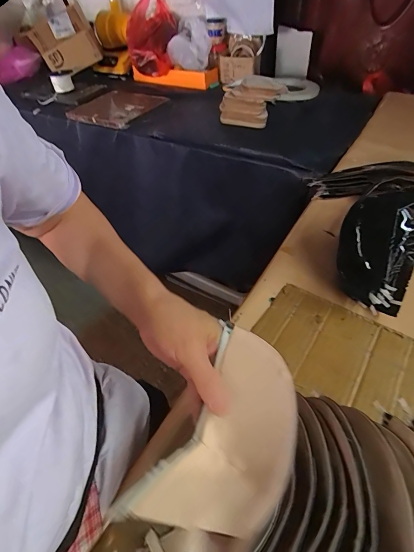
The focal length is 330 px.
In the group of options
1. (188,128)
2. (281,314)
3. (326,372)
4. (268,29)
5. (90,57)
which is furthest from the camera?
(90,57)

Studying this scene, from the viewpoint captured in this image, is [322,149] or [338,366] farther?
[322,149]

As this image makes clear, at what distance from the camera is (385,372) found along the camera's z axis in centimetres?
37.0

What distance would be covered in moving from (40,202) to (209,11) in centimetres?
129.0

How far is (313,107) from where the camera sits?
1.03m

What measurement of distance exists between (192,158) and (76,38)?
2.596 ft

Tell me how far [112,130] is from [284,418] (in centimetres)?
102.2

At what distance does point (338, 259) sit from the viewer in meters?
0.46

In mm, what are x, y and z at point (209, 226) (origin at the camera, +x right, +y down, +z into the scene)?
(9, -157, 1035)

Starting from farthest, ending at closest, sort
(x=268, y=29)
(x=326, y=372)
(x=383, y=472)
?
(x=268, y=29)
(x=326, y=372)
(x=383, y=472)

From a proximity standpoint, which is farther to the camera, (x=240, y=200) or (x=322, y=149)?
(x=240, y=200)

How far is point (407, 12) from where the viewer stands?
1.08m

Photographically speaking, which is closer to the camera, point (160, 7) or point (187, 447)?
point (187, 447)

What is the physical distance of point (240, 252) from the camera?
1.02 meters

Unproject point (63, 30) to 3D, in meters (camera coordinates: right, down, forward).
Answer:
(-0.529, -0.908, 1.227)

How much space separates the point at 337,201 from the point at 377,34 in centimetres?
102.1

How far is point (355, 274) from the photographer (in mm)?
448

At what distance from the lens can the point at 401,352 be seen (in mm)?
391

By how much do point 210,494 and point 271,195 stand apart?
2.401 feet

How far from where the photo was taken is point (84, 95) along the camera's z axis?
1.26 metres

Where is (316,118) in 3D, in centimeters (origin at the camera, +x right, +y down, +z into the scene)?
(32.8, -46.8, 97.4)

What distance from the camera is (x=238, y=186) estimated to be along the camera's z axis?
900mm

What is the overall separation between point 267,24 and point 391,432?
1333 mm
